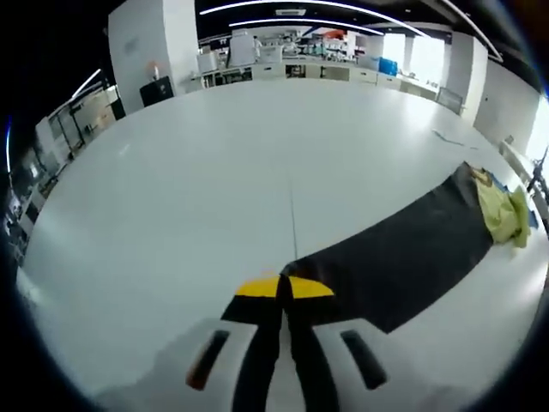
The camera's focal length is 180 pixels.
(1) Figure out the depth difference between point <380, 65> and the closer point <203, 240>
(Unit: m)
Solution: Something like 1.641 m.
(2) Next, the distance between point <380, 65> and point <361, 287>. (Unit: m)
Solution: It's about 3.012 m.
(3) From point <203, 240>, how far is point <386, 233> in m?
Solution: Around 0.187 m, point to point.
